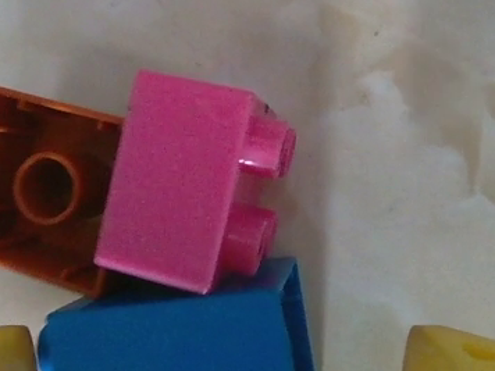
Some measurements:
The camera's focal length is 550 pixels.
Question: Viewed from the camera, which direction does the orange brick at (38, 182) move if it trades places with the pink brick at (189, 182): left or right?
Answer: Right

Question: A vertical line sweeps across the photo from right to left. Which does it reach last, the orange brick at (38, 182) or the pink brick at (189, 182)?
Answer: The orange brick

